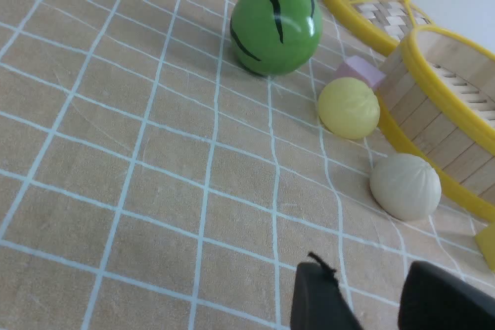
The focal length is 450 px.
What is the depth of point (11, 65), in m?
0.269
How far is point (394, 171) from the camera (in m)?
0.329
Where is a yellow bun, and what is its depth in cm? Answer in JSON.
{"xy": [349, 108], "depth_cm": 36.0}
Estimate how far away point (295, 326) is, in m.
0.112
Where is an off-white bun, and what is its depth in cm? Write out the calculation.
Location: (405, 186)
Edge pixels: (383, 208), (428, 163)
Apparent span = sqrt((428 - 383)^2 + (208 - 163)^2) = 64 px
True span ≈ 4.5 cm
Depth = focal length * true span / apparent span = 450 * 4.5 / 64 = 31.6 cm
